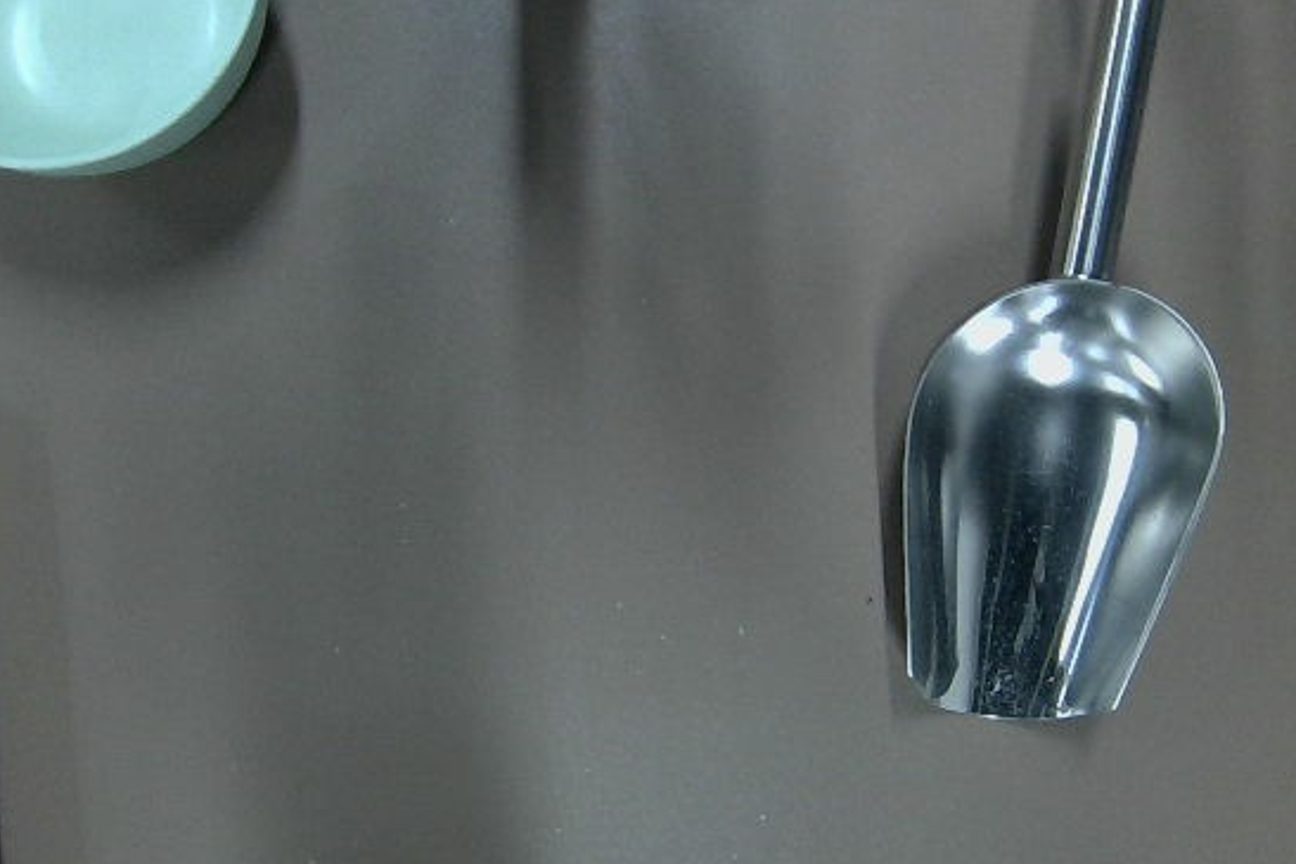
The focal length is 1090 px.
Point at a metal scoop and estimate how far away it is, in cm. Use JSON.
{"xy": [1067, 410], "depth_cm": 34.2}
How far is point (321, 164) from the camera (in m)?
0.384
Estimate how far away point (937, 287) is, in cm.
38.0
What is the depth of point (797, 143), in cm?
38.2
